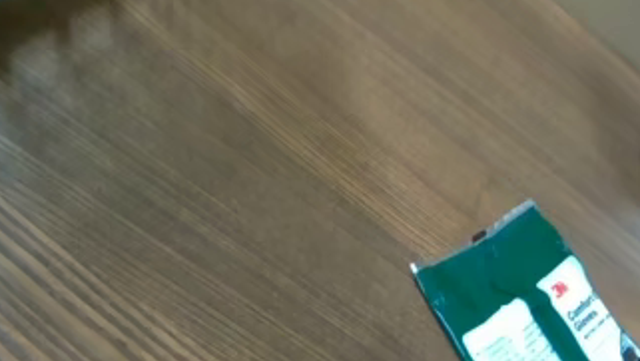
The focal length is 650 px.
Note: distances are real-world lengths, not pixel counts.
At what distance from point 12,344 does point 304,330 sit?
0.124 m

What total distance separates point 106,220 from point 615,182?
401 mm

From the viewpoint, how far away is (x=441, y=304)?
1.133 feet

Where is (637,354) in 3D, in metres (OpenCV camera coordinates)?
(0.192, 0.105, 0.401)

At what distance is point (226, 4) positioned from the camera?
382mm

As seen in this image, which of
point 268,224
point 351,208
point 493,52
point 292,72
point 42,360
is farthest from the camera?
point 493,52

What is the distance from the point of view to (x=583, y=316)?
15.19 inches

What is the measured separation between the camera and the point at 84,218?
0.271m

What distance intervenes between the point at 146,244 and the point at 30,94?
0.086m

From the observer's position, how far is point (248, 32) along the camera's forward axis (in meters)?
0.379

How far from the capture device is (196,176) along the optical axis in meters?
0.310

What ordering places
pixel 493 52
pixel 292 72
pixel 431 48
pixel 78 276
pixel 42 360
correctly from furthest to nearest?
pixel 493 52, pixel 431 48, pixel 292 72, pixel 78 276, pixel 42 360

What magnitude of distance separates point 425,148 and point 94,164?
0.687ft

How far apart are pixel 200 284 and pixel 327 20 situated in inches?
8.43

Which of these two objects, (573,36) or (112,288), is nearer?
(112,288)

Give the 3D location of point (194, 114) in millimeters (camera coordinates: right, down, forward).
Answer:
(-64, -34, 328)

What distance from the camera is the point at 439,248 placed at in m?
0.372

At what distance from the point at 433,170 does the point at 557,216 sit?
0.107 metres

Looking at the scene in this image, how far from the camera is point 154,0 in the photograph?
35.2 cm

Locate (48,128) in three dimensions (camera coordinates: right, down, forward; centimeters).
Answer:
(-12.0, -2.3, 28.2)

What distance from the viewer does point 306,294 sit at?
31.1 centimetres

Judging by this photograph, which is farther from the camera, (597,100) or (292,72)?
(597,100)

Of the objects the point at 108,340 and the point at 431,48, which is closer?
the point at 108,340
